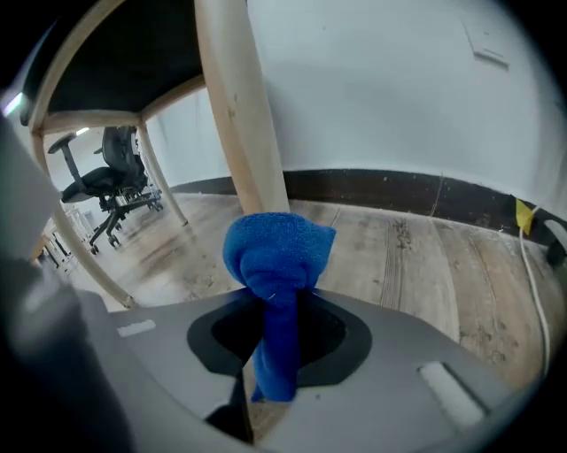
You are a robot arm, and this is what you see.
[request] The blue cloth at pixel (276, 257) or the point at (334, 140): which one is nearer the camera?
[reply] the blue cloth at pixel (276, 257)
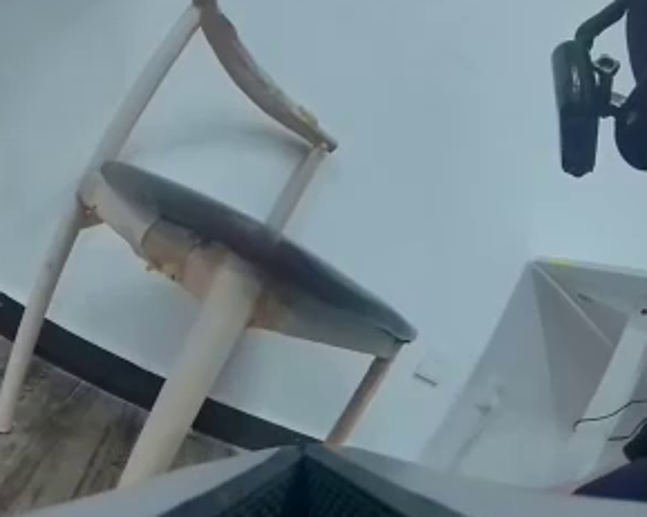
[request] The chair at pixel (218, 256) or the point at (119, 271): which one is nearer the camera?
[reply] the chair at pixel (218, 256)
